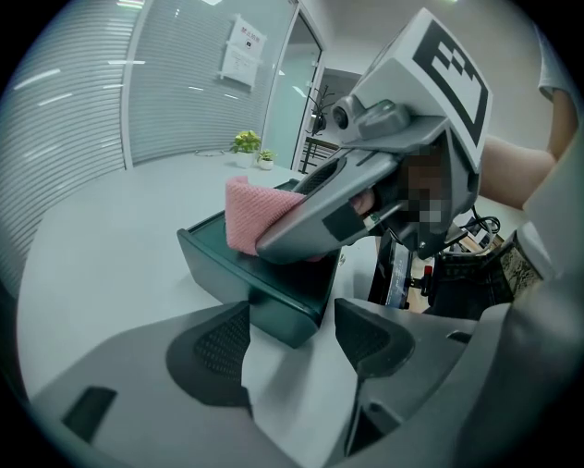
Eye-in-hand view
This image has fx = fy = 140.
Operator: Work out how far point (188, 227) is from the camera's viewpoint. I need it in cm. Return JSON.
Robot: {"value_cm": 20.6}
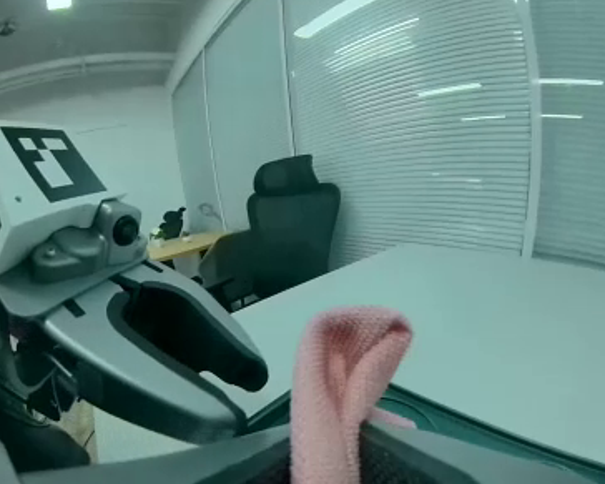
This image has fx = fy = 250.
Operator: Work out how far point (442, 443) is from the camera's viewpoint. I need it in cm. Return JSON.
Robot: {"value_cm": 5.7}
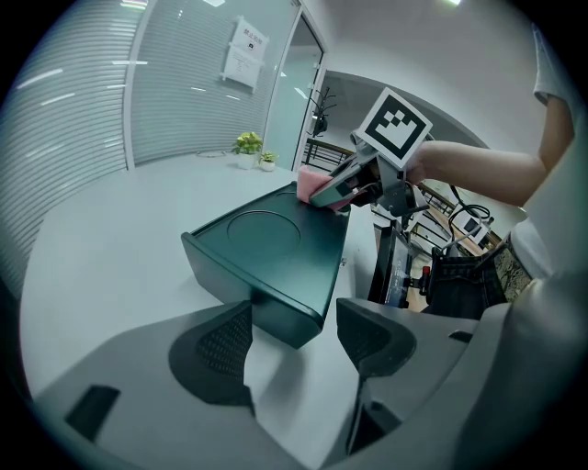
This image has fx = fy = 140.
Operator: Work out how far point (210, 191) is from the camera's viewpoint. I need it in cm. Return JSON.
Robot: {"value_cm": 32.4}
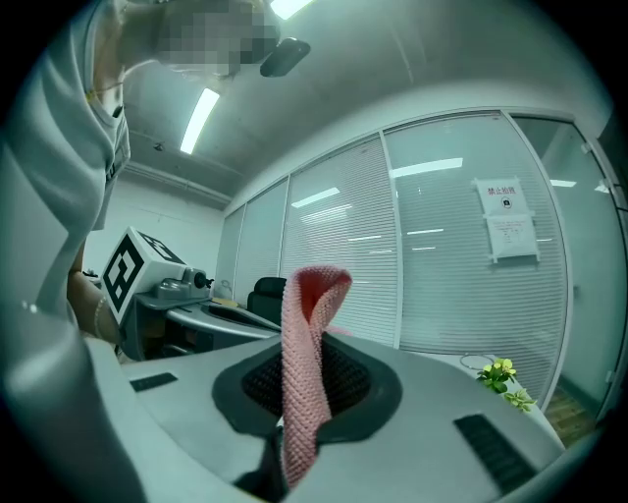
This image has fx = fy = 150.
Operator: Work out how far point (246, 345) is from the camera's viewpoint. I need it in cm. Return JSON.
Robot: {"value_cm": 7.4}
